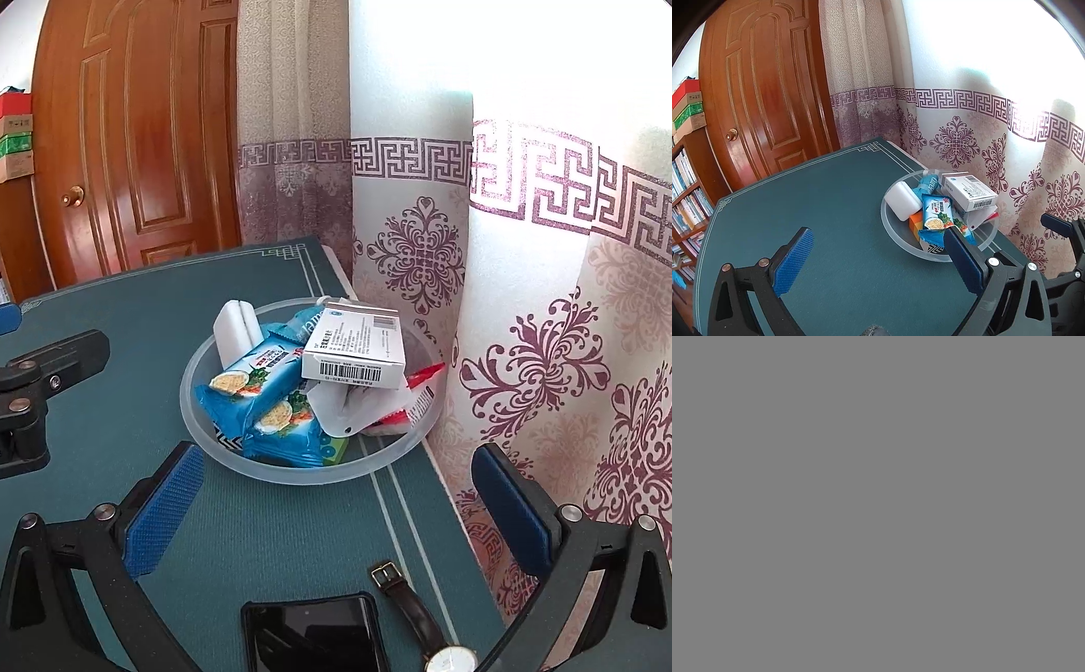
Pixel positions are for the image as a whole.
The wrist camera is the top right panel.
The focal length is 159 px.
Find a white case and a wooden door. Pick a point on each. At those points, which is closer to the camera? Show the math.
White case: pixel (902, 201), depth ≈ 26.7 cm
Wooden door: pixel (770, 98), depth ≈ 61.7 cm
Depths: 26.7 < 61.7
Closer to the camera: white case
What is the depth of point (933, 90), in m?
0.313
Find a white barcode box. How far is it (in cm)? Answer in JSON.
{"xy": [969, 191], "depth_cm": 21.6}
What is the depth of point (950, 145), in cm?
38.5
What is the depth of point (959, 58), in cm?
24.9
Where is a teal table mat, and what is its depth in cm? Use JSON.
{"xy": [814, 201], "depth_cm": 36.8}
